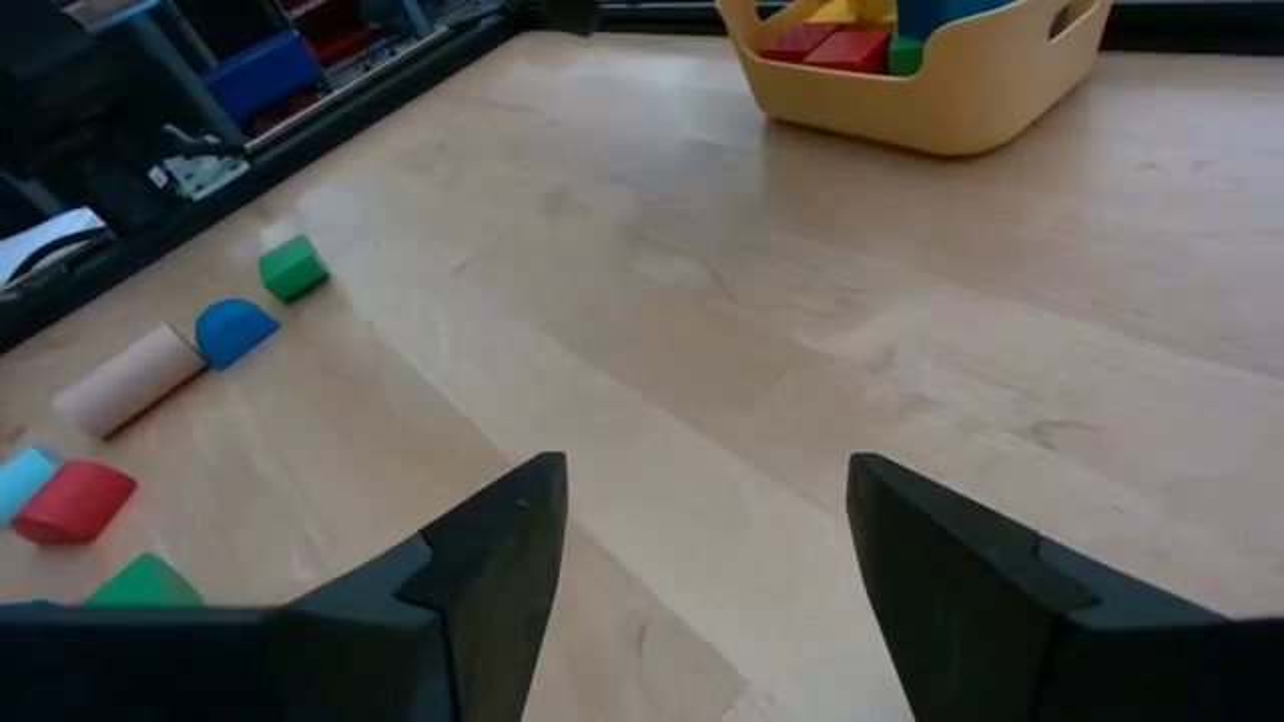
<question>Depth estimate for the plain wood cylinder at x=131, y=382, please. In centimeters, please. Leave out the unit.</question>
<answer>32.6</answer>
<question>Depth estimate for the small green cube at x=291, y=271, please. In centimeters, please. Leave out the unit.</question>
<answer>36.2</answer>
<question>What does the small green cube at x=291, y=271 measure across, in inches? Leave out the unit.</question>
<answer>1.2</answer>
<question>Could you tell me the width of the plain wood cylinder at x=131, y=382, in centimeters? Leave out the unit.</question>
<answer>2.9</answer>
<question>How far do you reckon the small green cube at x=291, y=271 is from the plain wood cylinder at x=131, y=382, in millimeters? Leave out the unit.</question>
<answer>94</answer>
